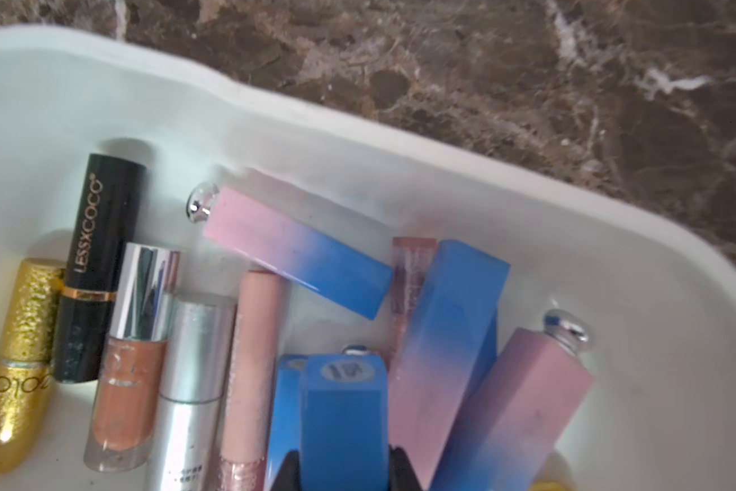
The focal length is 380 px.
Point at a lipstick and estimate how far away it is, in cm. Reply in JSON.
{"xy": [110, 200], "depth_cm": 14.0}
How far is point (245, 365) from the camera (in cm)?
14.0
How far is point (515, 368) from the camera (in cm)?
11.9
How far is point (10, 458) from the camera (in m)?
0.141
